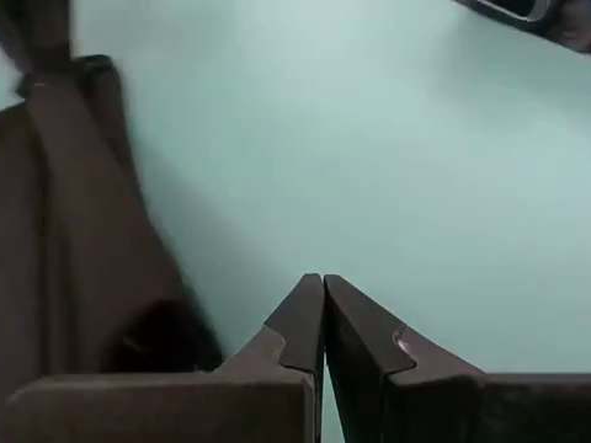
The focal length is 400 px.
depth reading for pixel x=302, y=358: 2.5 inches
pixel x=184, y=272/pixel x=576, y=230 farther from lens: pixel x=184, y=272
pixel x=213, y=251 depth: 6.8 inches
range pixel x=240, y=239 to pixel x=184, y=272: 1.1 inches
measured distance pixel x=576, y=230 to pixel x=514, y=233: 0.8 inches
pixel x=302, y=358 to pixel x=213, y=251 dist: 4.6 inches
